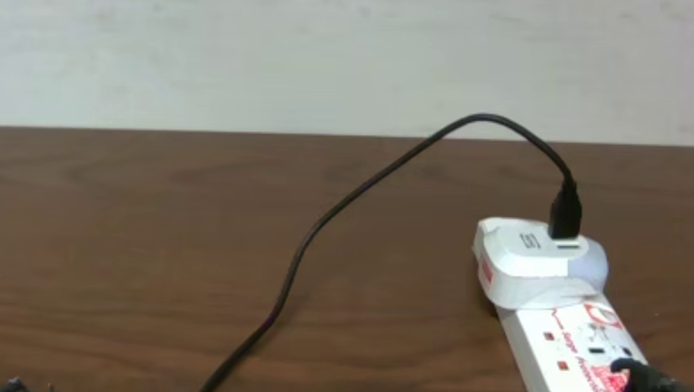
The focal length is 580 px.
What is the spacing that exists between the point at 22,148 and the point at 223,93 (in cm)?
20.8

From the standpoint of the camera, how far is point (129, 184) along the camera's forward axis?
1.658 feet

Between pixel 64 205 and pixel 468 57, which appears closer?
pixel 64 205

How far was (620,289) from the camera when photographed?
41.3 cm

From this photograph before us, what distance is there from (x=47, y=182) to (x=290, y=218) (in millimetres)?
228

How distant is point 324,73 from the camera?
1.948ft

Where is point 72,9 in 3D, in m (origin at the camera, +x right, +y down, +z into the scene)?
(-0.267, -0.181, 0.551)

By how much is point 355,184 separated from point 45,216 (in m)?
0.26

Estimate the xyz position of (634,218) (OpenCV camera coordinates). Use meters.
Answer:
(0.238, 0.019, 0.493)

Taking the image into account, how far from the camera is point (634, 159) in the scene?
0.60 metres

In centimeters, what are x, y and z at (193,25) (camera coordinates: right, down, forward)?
(-15.1, -16.6, 56.5)

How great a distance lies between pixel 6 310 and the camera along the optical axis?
1.160ft

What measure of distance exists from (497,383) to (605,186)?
0.30 meters

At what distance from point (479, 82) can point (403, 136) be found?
9.5 cm

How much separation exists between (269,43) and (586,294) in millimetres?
379

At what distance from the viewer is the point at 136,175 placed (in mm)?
519

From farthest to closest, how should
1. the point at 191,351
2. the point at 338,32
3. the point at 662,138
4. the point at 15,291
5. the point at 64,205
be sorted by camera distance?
the point at 662,138
the point at 338,32
the point at 64,205
the point at 15,291
the point at 191,351

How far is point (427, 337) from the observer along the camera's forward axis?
0.35 meters

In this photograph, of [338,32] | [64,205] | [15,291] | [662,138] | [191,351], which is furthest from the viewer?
[662,138]

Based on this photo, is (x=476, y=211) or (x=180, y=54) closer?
(x=476, y=211)

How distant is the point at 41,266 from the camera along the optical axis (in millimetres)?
396

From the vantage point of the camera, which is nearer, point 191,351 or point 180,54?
point 191,351

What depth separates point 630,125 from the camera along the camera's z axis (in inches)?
25.18
